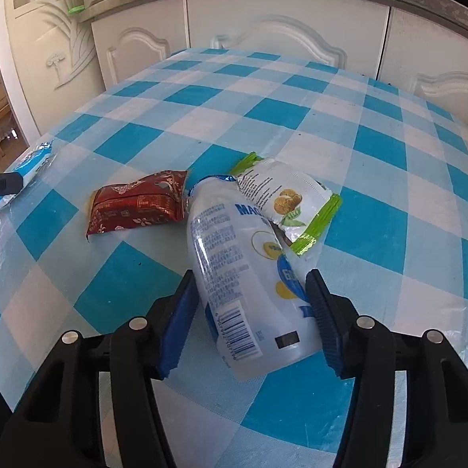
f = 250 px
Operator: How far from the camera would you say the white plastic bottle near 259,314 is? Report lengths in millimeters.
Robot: around 84 mm
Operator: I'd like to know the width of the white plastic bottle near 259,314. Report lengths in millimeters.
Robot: around 39 mm
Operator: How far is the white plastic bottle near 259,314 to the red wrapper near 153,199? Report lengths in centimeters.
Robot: around 9.5 cm
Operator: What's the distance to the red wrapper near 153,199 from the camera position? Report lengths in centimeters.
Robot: around 13.9 cm
